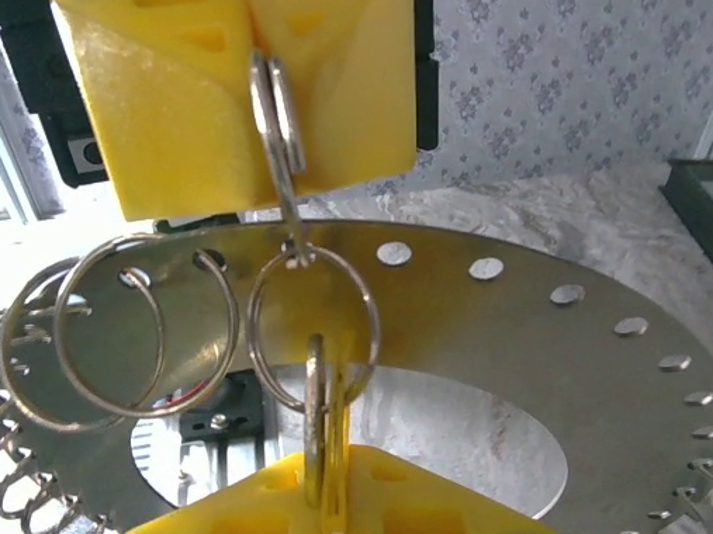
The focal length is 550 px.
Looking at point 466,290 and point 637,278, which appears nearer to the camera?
point 466,290

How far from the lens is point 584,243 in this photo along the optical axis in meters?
0.658

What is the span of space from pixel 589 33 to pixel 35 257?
764mm

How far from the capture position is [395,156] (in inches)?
3.24

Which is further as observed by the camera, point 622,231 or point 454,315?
point 622,231

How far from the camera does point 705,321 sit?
0.551 m

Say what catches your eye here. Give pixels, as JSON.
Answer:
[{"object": "keyring", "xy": [371, 311]}, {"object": "small ring", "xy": [318, 412]}]

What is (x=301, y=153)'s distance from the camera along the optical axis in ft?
0.200

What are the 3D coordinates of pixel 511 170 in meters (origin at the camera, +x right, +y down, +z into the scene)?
(0.233, -0.146, 0.843)

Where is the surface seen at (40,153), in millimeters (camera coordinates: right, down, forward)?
(-401, -144, 674)

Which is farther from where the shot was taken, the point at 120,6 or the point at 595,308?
the point at 595,308

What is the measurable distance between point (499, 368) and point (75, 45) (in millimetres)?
96

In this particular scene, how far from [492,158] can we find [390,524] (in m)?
0.801

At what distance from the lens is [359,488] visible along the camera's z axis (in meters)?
0.076

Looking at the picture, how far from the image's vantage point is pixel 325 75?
0.064 meters

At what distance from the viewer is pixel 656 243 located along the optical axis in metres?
0.657

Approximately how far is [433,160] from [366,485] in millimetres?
758

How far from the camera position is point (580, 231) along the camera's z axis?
0.680 m
